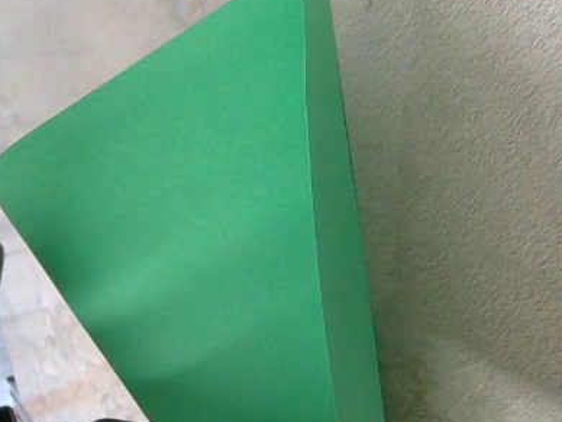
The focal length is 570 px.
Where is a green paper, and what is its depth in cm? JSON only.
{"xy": [183, 202], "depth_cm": 10.9}
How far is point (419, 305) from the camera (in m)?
0.118
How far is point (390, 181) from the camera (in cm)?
11.6
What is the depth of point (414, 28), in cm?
10.1
